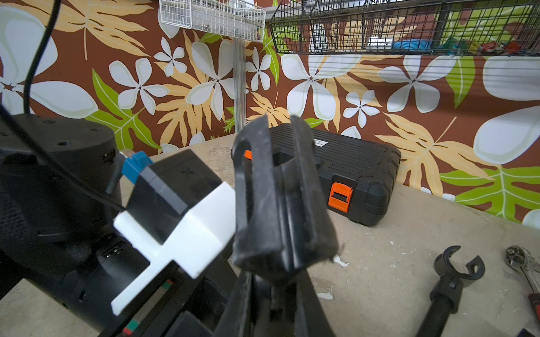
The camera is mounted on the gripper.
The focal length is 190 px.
how far ahead along the gripper direction is the black case at (357,163)
I need it in mm. Reply in plain English.
The fingertips would draw even with the black case at (357,163) after a forward move of 298 mm.

does the gripper need to shift right to line up with the black case at (357,163)
yes

